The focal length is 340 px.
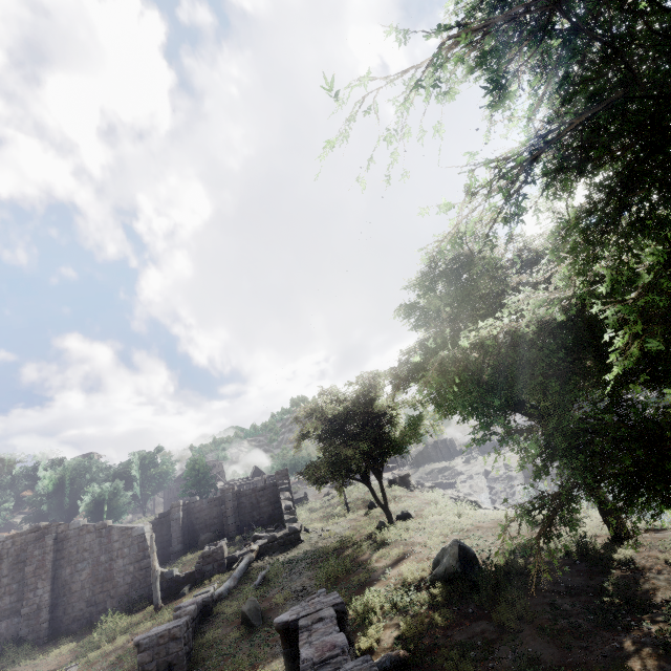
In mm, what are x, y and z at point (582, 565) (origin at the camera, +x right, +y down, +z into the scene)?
(7388, 6886, 10039)

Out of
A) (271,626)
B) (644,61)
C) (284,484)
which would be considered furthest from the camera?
(284,484)

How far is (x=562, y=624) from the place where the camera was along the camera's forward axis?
25.2ft

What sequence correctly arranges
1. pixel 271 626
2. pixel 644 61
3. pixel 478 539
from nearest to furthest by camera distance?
pixel 644 61 < pixel 271 626 < pixel 478 539

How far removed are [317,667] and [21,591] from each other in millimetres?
24216

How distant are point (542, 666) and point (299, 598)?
10.2 metres

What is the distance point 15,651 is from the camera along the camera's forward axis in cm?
1688

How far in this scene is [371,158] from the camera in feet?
5.90

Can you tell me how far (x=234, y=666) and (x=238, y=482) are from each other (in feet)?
215

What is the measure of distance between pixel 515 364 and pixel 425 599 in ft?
32.8

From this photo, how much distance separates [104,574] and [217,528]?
10556mm

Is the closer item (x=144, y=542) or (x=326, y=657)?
(x=326, y=657)

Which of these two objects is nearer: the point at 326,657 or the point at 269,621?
the point at 326,657

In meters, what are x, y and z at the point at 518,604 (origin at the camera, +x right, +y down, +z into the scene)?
(4.73, 6.96, 8.68)

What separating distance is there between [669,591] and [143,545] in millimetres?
24396

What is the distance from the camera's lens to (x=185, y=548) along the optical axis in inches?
1109

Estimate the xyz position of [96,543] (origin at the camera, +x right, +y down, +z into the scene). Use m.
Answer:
(-14.46, 12.62, 20.34)

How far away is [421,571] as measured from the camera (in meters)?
12.2

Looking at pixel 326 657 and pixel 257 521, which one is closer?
pixel 326 657

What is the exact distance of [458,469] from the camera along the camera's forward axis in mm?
71250

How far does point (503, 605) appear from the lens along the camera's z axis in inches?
340

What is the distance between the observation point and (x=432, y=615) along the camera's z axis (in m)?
9.77

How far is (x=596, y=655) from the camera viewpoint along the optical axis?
6.54 m
